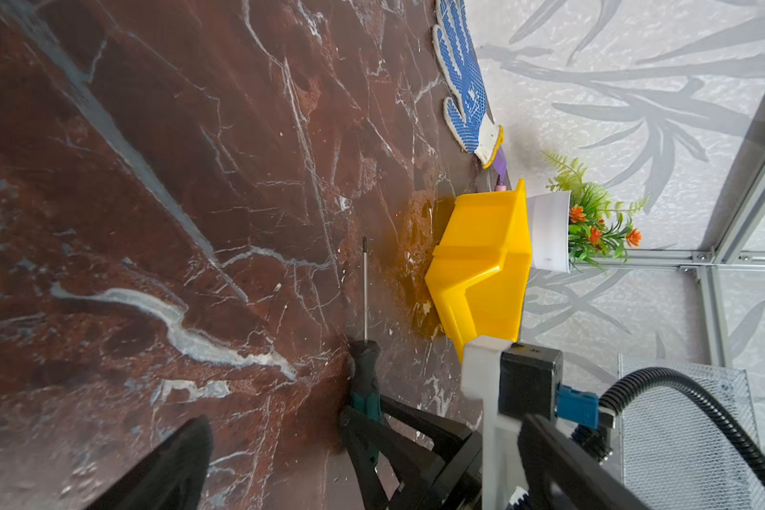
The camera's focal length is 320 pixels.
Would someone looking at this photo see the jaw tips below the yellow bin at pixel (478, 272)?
Yes.
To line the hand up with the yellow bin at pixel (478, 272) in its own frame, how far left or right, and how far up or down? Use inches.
Move the gripper 4.4 inches right and 2.7 inches down.
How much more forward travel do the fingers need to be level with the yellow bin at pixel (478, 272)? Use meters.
That'd be 0.207 meters.
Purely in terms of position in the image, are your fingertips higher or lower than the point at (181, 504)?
In the image, the fingertips appear higher than the point at (181, 504).
